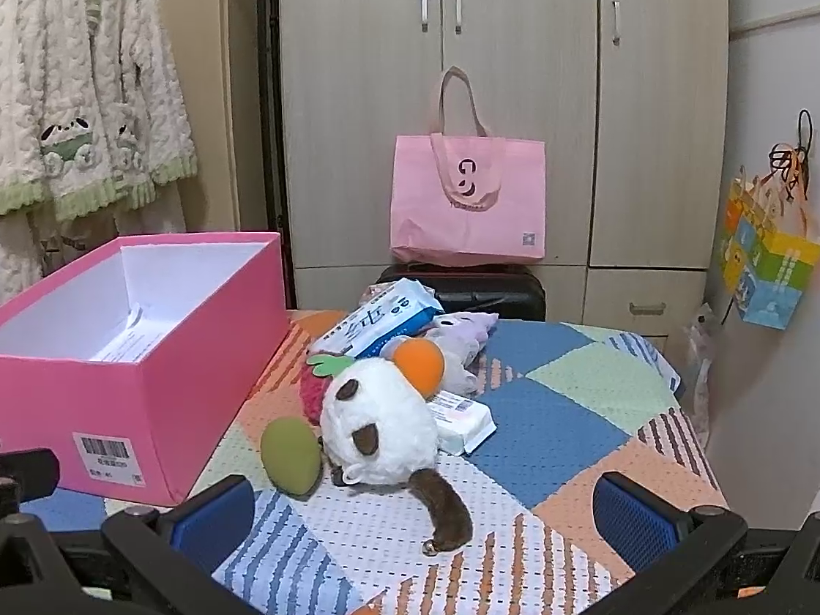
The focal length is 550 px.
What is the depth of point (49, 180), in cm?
81.3
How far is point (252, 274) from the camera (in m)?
0.458
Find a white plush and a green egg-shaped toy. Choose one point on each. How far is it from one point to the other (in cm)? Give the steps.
White plush: pixel (382, 422), depth ≈ 33.1 cm
Green egg-shaped toy: pixel (292, 457), depth ≈ 34.4 cm
Difference across the image ≈ 6.5 cm
Depth difference = 34.4 - 33.1 = 1.3 cm
Total distance = √(difference across the image² + depth difference²) = √(6.5² + 1.3²) = 6.6 cm
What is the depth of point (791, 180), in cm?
81.4
